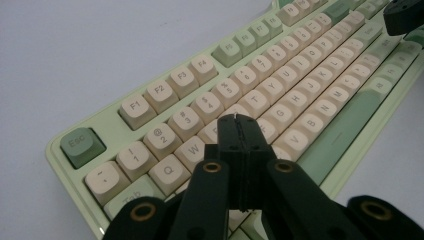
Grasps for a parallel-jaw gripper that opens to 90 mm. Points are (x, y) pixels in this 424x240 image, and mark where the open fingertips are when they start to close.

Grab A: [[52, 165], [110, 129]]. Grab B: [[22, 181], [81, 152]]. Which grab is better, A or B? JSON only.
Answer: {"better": "A", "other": "finger_hits_object"}

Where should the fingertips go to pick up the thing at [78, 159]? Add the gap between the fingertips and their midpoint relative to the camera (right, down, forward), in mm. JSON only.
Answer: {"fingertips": [[50, 168], [113, 128]], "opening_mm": 39, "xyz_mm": [-75, 16, 126]}

